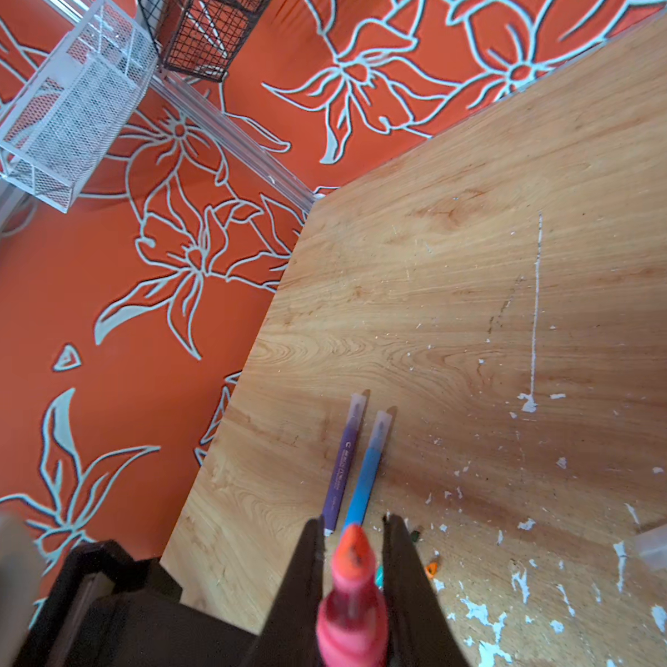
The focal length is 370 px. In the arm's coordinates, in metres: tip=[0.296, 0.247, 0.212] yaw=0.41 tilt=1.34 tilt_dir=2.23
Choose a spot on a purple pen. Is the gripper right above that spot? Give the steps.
Purple pen: at (335, 494)
Going straight down, the gripper lands at: (350, 536)
Offset right in the picture ≈ -0.217 m
Offset up in the picture ≈ 0.114 m
Picture right, in the arm's axes = (cos(yaw), sin(yaw)) = (cos(0.41), sin(0.41)) = (0.917, 0.399)
Picture up, in the arm's axes = (-sin(yaw), cos(yaw)) = (-0.399, 0.917)
Move = offset right × picture right + offset up × picture up = -0.217 × (0.917, 0.399) + 0.114 × (-0.399, 0.917) = (-0.244, 0.018) m
Target = tip + move = (0.296, 0.247) + (-0.244, 0.018) = (0.052, 0.265) m
Length of the move = √((-0.244)² + 0.018²) = 0.245 m
Lined up (within 0.02 m)? 0.245 ≥ 0.02, so no
